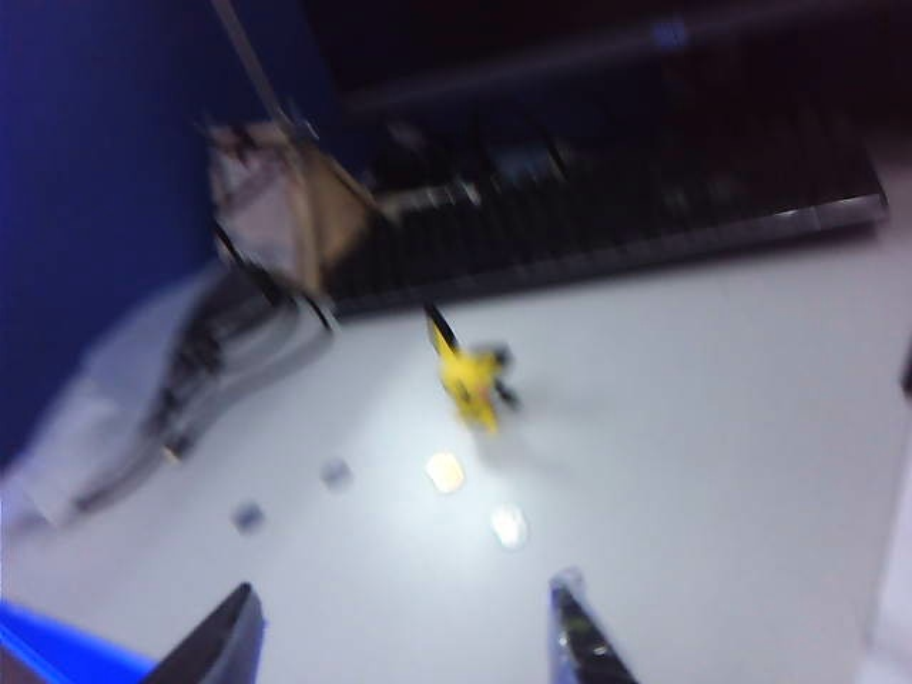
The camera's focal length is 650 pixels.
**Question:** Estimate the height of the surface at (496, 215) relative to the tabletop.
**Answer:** 3.2 centimetres

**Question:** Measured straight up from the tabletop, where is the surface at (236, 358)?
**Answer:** 0.0 centimetres

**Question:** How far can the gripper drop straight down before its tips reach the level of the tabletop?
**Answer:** 19.8 centimetres

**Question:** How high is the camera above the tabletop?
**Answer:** 27.7 centimetres

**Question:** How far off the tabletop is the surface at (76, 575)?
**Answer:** 0.0 centimetres

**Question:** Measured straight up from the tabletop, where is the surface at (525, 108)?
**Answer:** 7.5 centimetres

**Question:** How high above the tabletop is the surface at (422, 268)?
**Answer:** 2.8 centimetres

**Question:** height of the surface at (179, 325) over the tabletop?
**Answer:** 3.7 centimetres

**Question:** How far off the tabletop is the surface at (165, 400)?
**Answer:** 1.6 centimetres

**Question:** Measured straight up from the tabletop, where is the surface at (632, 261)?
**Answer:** 1.7 centimetres

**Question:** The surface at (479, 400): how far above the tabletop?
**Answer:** 2.3 centimetres

